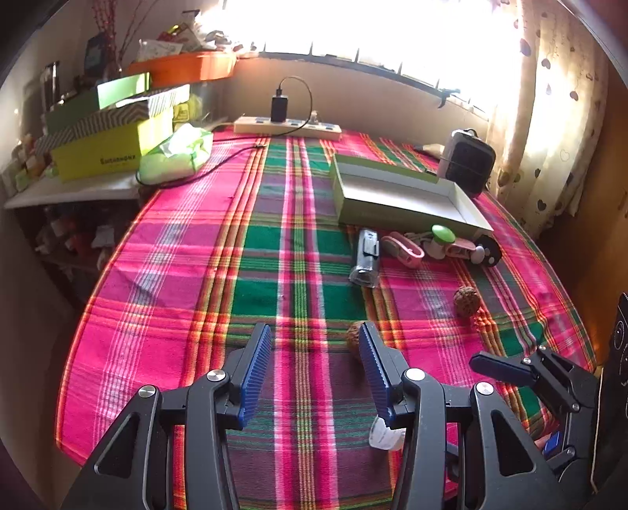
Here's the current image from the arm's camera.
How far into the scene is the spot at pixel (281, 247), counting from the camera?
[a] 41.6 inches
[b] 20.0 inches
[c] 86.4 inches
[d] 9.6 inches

[d]

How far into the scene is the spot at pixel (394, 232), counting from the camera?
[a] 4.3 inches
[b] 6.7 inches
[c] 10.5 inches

[c]

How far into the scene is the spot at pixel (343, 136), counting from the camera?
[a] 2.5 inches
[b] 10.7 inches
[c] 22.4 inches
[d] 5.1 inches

[c]

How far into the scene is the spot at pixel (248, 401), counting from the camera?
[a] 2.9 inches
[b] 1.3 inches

[a]

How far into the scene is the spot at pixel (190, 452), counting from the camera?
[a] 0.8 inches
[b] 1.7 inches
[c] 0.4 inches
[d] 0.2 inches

[b]

